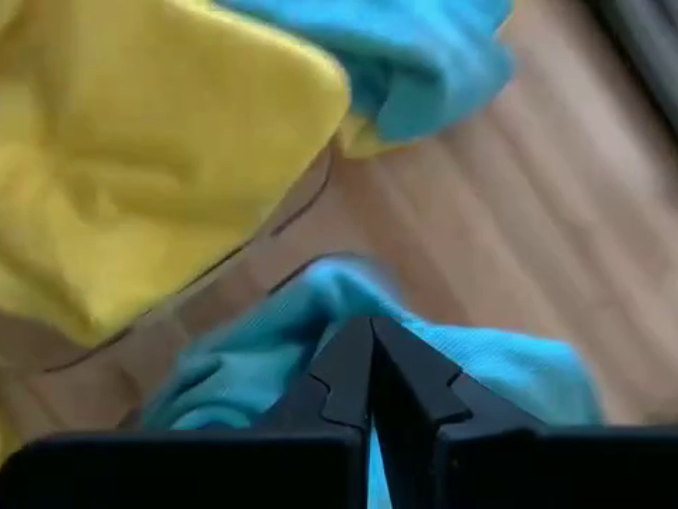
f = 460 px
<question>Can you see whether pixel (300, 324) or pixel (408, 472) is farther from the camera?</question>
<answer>Pixel (300, 324).</answer>
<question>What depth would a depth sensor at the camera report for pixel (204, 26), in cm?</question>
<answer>18.7cm.</answer>
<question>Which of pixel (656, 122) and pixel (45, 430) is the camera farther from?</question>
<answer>Pixel (656, 122).</answer>
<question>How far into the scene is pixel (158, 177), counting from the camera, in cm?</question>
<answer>19.8cm.</answer>
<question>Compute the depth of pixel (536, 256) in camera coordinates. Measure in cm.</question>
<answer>36.4cm.</answer>
